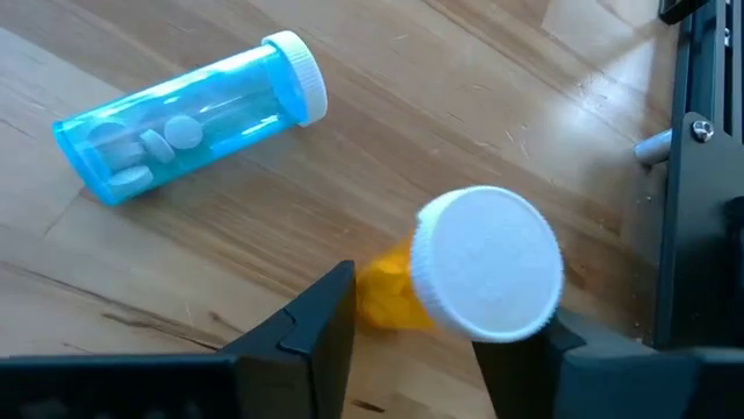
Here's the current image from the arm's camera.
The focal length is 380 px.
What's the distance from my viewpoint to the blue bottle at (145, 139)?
Approx. 0.092 m.
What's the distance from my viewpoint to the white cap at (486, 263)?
Approx. 0.055 m.
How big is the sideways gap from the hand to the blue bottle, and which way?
Left: 0.068 m.
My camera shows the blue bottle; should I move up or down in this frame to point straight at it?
Up.
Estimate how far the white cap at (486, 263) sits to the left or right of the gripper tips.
Right: 0.005 m.
